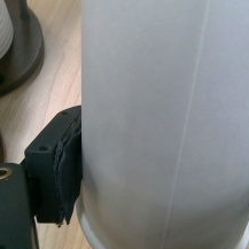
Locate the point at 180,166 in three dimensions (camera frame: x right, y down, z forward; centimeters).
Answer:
(1.4, 1.0, 6.1)

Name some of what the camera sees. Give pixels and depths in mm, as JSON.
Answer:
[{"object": "cup", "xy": [184, 96], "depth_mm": 53}]

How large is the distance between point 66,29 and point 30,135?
0.347 ft

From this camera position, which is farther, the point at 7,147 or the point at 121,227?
the point at 7,147

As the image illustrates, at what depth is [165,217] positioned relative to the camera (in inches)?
2.66

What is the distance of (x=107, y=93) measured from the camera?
62 millimetres

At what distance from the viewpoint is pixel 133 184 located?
6.7cm

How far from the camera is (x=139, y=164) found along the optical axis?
0.064m

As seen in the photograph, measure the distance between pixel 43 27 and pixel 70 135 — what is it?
18.3 centimetres

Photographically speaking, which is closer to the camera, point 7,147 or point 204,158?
point 204,158

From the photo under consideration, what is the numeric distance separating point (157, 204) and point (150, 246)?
17 millimetres

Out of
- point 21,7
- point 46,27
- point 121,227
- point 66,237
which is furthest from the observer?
point 46,27

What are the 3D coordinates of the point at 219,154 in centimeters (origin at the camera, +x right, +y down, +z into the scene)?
(2.3, 0.7, 5.9)

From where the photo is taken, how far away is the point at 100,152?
2.79 inches

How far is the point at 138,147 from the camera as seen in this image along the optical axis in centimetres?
6.2

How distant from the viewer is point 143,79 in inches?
2.14

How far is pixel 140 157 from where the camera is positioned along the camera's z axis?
6.3 centimetres
